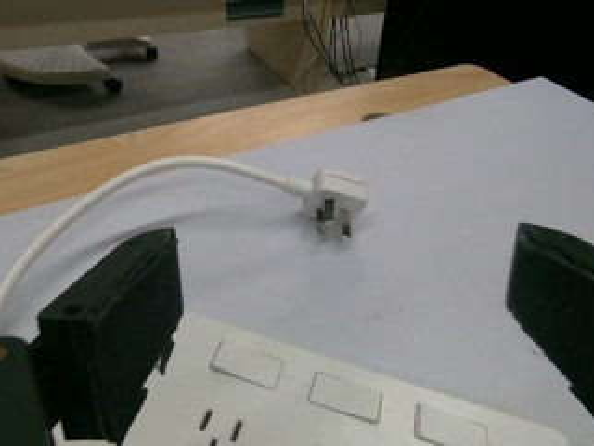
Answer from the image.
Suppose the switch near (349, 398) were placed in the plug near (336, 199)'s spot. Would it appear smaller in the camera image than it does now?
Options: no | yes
yes
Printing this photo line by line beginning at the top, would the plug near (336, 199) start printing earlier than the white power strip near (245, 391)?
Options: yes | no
yes
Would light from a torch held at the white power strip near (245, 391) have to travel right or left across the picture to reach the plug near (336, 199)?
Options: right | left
right
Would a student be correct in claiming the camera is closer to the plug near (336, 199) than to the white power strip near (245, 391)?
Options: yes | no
no
